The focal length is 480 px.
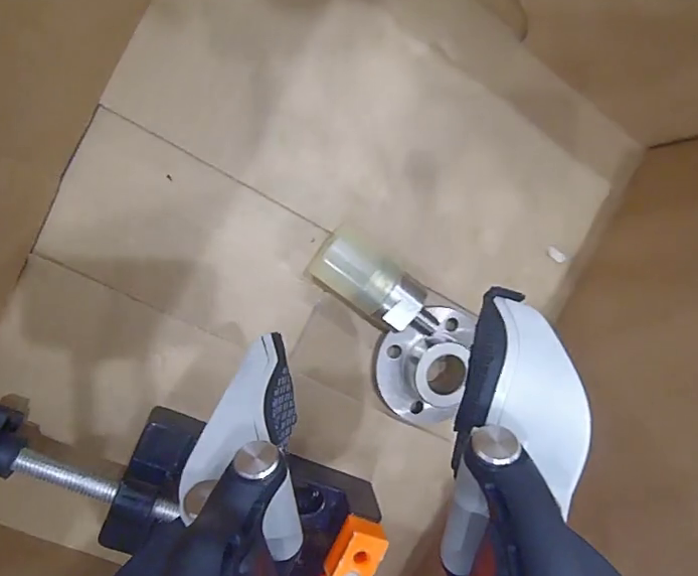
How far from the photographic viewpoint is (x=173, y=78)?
19.7 centimetres

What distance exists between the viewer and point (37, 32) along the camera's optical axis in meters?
0.131

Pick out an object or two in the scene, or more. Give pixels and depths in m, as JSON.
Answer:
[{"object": "black-and-orange vise", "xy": [348, 564], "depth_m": 0.186}, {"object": "silver flange", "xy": [416, 371], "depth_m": 0.220}, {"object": "short cylindrical fitting", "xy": [368, 278], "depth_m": 0.220}]

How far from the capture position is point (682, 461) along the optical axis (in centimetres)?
14.6

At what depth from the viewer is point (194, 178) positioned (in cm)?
20.3

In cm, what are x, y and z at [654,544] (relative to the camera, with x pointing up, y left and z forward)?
(-8.2, -9.6, 14.2)

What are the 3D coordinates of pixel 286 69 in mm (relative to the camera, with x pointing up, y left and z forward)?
(86, 27, 204)

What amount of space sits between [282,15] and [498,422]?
0.601 ft

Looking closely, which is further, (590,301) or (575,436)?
(590,301)

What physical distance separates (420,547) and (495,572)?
200mm

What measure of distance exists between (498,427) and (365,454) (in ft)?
0.523

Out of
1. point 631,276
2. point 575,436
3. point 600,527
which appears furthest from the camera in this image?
point 631,276

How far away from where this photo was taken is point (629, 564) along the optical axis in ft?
0.479

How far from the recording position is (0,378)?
0.650ft

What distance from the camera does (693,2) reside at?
149 millimetres

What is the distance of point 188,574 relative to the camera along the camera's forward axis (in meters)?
0.066

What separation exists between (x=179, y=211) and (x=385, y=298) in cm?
9.5

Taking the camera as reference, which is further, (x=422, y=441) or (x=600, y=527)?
(x=422, y=441)
